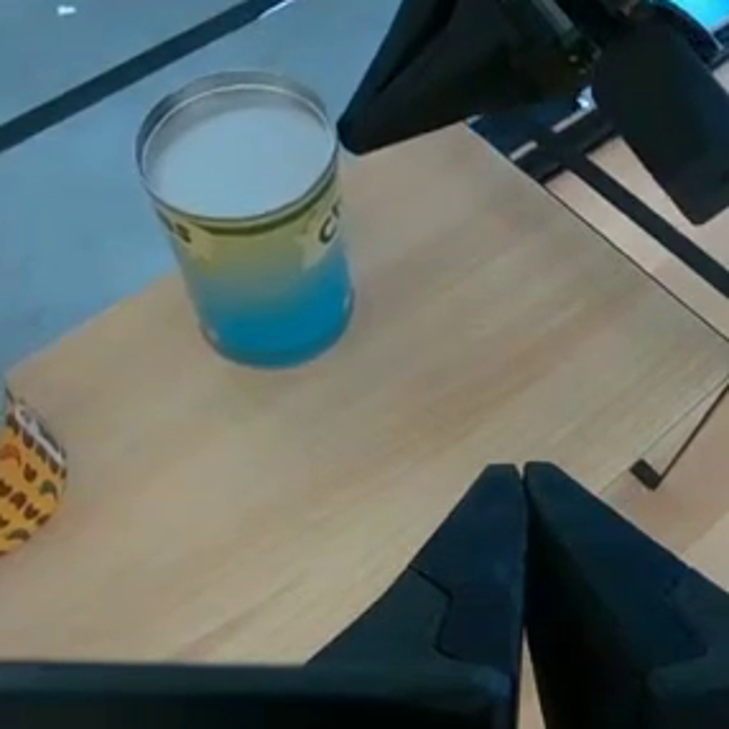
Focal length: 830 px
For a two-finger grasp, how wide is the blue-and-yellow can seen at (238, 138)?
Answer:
Approximately 6.0 centimetres.
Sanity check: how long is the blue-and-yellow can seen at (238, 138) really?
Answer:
Maybe 11.3 centimetres.
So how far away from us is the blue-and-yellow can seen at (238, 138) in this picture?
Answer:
28.3 centimetres or so.
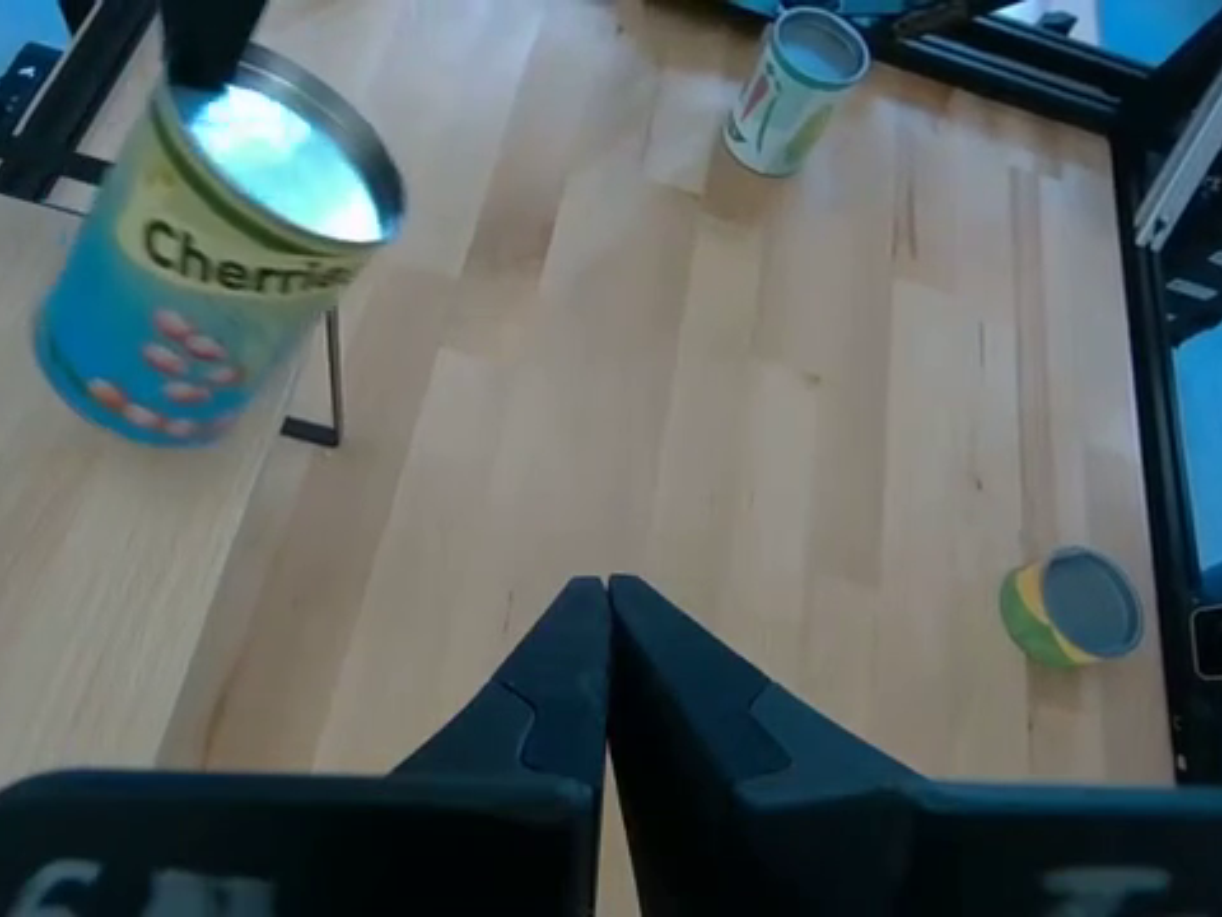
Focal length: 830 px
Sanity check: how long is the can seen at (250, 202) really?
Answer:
Maybe 12.0 centimetres.
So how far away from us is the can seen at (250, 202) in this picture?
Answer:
19.6 centimetres or so.
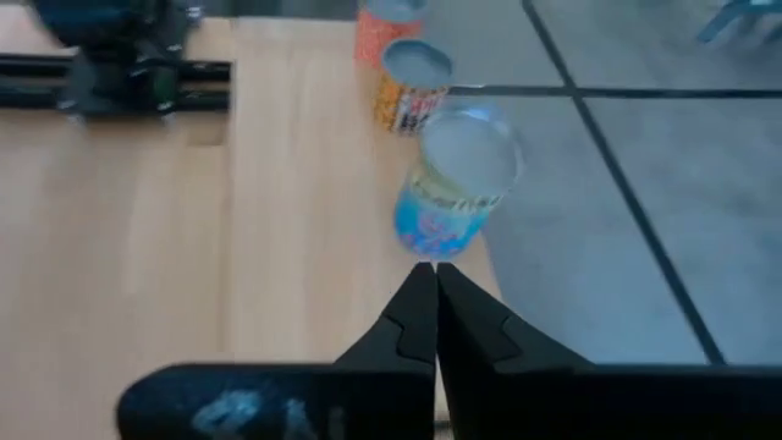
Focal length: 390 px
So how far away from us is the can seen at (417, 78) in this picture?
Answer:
32.1 centimetres or so.
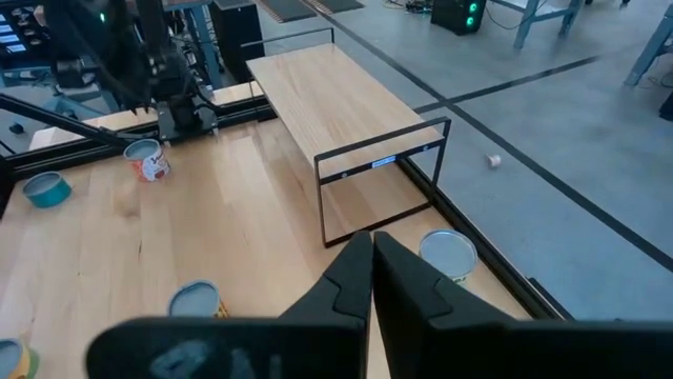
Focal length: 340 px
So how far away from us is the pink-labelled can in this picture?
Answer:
64.4 centimetres or so.
